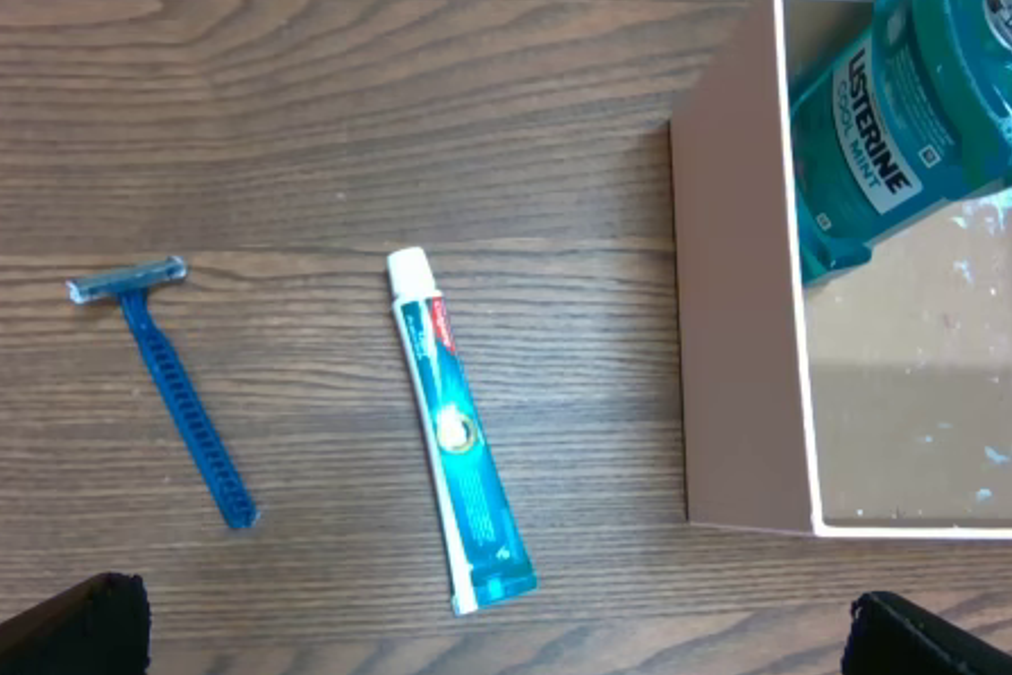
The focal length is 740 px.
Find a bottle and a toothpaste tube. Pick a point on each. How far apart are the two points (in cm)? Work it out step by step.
Bottle: at (936, 107), depth ≈ 21.5 cm
Toothpaste tube: at (494, 574), depth ≈ 28.5 cm
Offset across the image ≈ 20.5 cm
Depth offset = 28.5 - 21.5 = 7.0 cm
Straight-line distance = sqrt(offset across the image^2 + depth offset^2) = sqrt(20.5^2 + 7.0^2) = 21.7 cm
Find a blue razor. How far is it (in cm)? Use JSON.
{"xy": [125, 284], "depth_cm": 28.6}
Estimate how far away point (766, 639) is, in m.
0.300
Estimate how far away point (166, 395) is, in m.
0.286
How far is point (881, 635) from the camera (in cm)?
8.7
